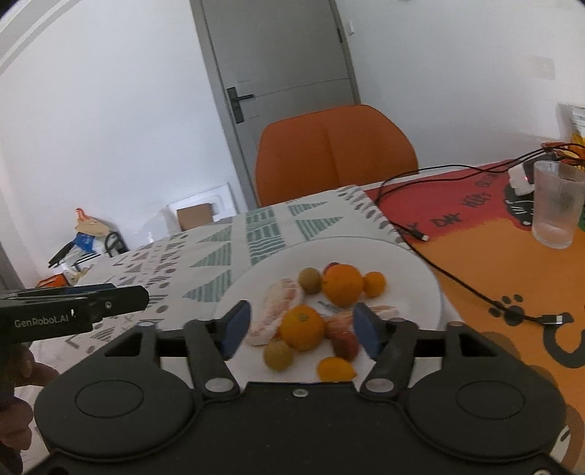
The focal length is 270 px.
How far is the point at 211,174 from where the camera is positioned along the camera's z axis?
5.515 feet

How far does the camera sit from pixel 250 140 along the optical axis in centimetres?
161.6

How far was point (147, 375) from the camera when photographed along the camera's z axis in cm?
5.4

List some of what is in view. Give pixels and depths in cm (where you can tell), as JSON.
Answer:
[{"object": "big orange", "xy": [342, 285], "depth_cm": 25.0}, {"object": "ribbed plastic cup", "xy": [557, 205]}, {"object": "grey door", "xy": [281, 69], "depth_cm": 144.0}, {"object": "orange chair", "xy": [334, 154], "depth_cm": 80.2}, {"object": "black cable", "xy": [460, 281]}]

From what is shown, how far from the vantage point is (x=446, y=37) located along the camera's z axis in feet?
2.032

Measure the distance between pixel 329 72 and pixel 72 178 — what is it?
198.5 cm

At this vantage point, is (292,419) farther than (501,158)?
No

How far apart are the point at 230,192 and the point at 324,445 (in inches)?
70.07

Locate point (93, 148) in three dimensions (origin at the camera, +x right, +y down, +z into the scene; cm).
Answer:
(-146.2, -65.7, 143.2)

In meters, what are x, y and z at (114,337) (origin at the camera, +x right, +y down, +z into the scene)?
(-0.261, 0.134, 0.300)

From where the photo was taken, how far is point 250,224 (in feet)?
1.661

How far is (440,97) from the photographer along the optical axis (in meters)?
0.824

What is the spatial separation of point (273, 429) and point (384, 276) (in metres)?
0.235

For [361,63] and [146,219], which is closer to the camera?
[361,63]

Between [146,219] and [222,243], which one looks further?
[146,219]

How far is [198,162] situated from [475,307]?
173.8 centimetres

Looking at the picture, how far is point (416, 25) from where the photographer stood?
0.726 m

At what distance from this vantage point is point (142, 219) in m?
1.721
